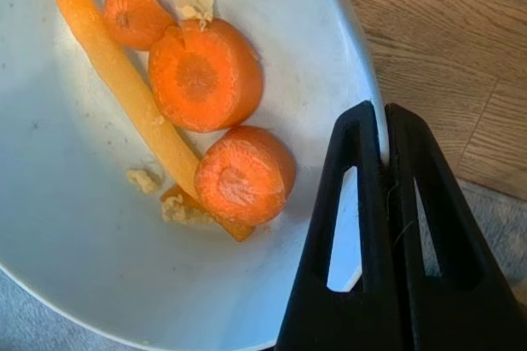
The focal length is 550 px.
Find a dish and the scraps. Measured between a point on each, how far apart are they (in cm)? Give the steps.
Dish: at (1, 172), depth: about 14.8 cm
Scraps: at (202, 78), depth: about 14.6 cm
Difference in the image plane: about 6.1 cm
Depth difference = 14.8 - 14.6 = 0.2 cm
Total distance = sqrt(difference in the image plane^2 + depth difference^2) = sqrt(6.1^2 + 0.2^2) = 6.1 cm
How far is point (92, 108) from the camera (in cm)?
16.5
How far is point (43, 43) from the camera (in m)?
0.153
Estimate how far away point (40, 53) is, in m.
0.153
